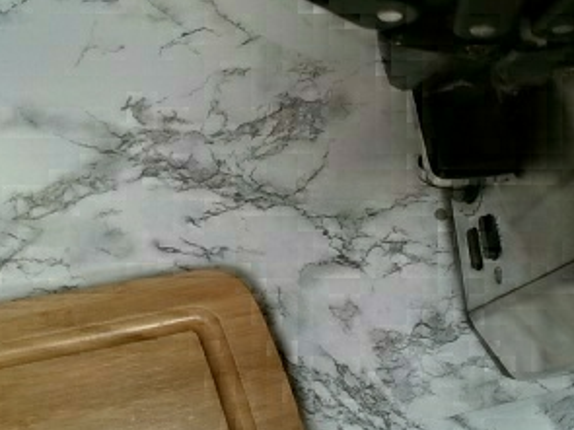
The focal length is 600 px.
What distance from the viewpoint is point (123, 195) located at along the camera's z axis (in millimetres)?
272

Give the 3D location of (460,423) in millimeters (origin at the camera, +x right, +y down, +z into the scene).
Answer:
(72, 87, 245)

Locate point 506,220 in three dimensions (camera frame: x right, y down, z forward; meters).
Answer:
(0.073, 0.002, 0.194)

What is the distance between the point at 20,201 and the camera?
26.9 cm

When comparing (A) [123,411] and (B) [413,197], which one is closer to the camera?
(A) [123,411]

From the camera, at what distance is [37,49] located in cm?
29.4

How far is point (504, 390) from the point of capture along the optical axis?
25.0cm

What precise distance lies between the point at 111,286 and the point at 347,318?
0.316 feet

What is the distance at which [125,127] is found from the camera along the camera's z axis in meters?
0.282

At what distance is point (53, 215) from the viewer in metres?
0.268

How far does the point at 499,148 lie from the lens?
181 mm

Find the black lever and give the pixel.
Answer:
[473,129]

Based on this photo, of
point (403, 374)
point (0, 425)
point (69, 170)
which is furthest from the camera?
point (69, 170)

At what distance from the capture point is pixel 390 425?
0.244m

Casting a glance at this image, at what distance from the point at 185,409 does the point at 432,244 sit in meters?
0.126

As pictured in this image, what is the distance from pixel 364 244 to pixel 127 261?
4.03 inches

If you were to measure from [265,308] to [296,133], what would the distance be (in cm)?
8.4
